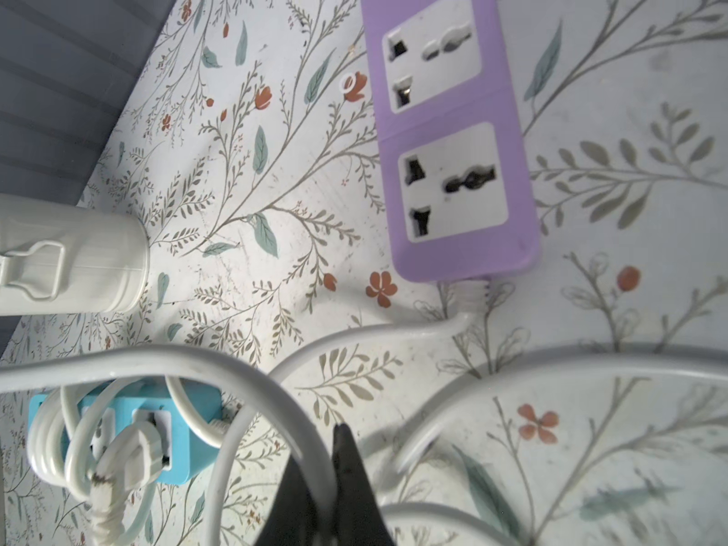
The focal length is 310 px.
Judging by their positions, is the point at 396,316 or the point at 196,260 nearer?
the point at 396,316

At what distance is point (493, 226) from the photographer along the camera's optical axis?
0.11 meters

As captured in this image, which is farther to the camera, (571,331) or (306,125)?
(306,125)

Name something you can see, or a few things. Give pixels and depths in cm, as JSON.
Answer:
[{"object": "lilac plastic power strip", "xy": [444, 116], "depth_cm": 11.6}]

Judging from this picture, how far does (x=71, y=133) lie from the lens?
325 mm

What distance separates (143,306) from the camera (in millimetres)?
262

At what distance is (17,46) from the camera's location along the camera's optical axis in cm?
24.6

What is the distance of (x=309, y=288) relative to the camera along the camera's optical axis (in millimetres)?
176

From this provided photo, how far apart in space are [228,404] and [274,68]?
0.21m

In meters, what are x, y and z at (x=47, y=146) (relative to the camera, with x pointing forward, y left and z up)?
(0.321, 0.378, 0.141)

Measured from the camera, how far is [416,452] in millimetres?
140

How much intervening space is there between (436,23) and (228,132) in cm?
16.0

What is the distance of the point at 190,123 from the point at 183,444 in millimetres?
225

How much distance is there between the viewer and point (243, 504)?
0.19 m

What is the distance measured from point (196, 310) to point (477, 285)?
0.20 metres

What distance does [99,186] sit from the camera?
31.8cm

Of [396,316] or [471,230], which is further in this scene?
[396,316]

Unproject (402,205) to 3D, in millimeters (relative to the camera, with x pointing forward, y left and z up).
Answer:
(122, -14, 25)
